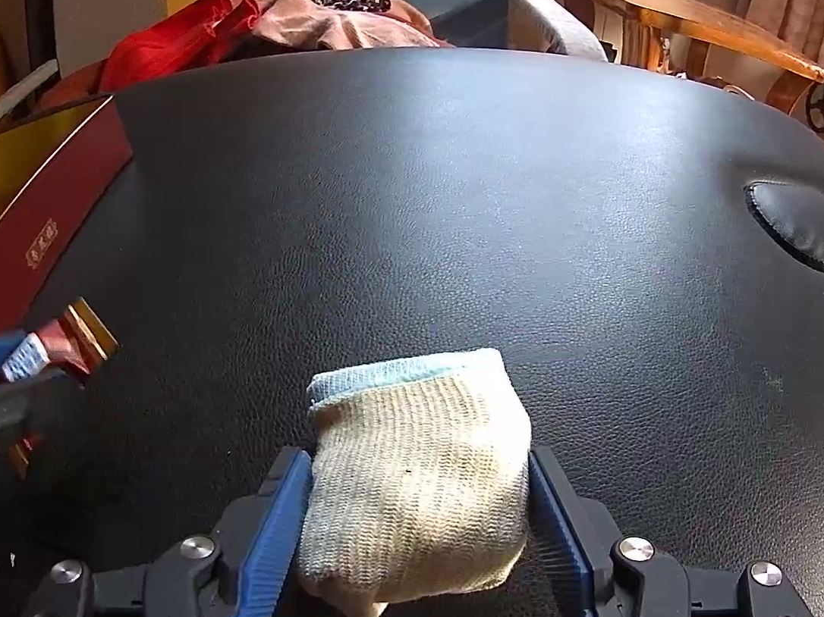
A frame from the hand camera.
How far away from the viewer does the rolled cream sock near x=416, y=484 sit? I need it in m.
0.103 m.
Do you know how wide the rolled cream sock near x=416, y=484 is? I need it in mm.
53 mm.
